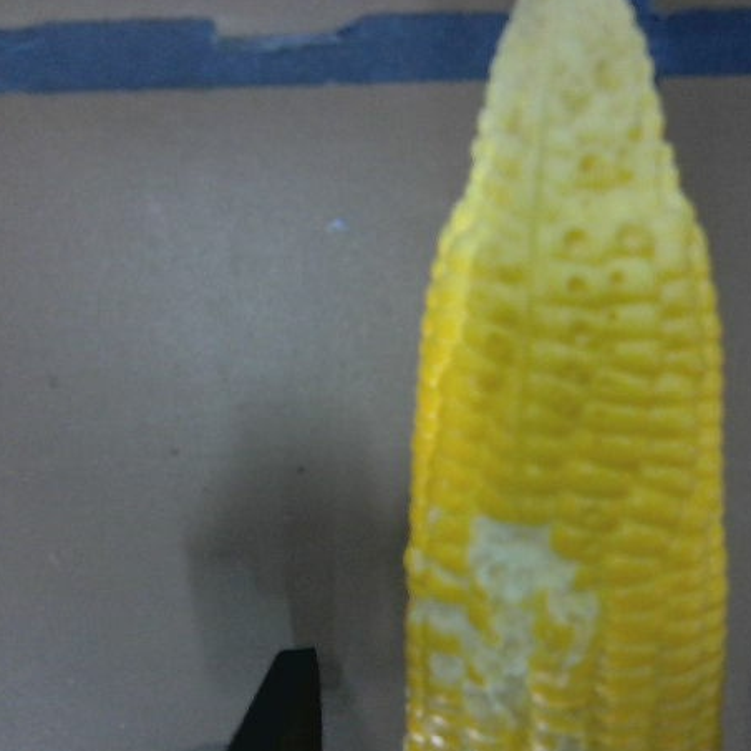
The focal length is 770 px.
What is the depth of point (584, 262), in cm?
9.2
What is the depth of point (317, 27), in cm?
11.9
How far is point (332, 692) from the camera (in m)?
0.129
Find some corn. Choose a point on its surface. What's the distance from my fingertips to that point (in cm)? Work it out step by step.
Where the fingertips would meet: pixel (533, 669), depth ~ 16.0 cm
Corn: pixel (566, 572), depth ~ 9.7 cm
Ahead = object depth - fingertip depth = 9.7 - 16.0 = -6.3 cm
Right of the fingertips ~ -0.1 cm
Down from the fingertips ~ -3.5 cm
Total distance = sqrt(ahead**2 + right**2 + down**2) = sqrt((-6.3)**2 + (-0.1)**2 + (-3.5)**2) = 7.2 cm
